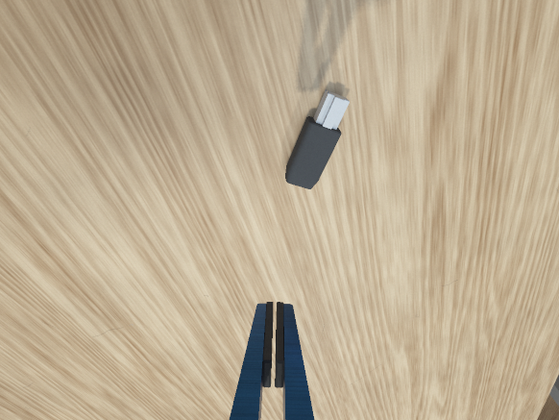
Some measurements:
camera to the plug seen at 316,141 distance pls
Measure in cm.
16.4 centimeters
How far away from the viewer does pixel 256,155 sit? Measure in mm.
177 millimeters
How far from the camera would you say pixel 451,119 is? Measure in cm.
17.6 centimeters
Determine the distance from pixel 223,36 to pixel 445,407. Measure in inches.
17.6 inches
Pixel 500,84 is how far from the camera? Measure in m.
0.167 meters
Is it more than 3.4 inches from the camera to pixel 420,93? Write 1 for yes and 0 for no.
1
